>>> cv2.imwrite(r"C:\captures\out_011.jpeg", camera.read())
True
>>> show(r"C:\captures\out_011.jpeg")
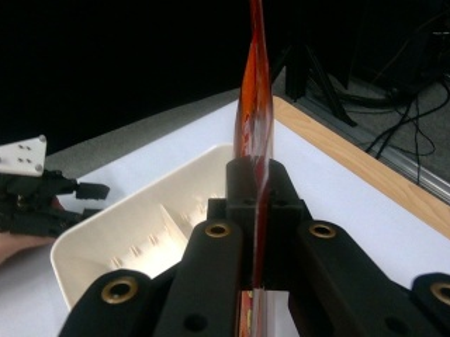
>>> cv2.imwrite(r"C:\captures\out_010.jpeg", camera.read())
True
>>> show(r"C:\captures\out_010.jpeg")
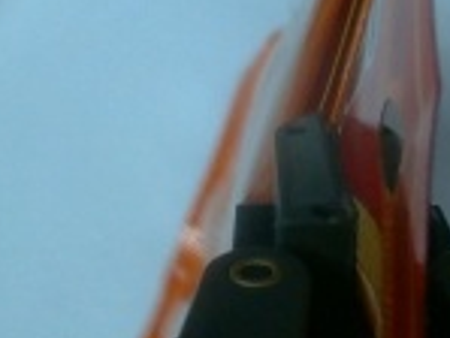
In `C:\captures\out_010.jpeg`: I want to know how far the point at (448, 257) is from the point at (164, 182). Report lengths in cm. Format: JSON {"estimate_cm": 23.0}
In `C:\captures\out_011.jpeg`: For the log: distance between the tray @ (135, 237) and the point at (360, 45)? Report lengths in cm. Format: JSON {"estimate_cm": 155.7}
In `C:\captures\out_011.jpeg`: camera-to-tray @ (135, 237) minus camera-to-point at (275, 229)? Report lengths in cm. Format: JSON {"estimate_cm": 29.2}
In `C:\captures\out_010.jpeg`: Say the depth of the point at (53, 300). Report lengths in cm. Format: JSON {"estimate_cm": 29.8}
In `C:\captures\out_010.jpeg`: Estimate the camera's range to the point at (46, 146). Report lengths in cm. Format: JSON {"estimate_cm": 32.7}
